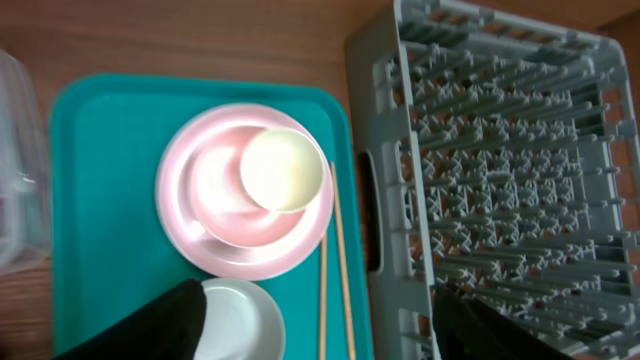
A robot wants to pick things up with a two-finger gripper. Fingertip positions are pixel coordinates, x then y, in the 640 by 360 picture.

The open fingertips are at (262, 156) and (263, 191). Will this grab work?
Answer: No

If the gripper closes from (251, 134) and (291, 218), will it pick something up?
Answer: Yes

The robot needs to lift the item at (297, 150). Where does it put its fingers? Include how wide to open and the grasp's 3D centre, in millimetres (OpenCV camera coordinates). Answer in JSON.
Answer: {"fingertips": [[255, 131], [296, 216]], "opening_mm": 90, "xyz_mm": [-43, -6, 313]}

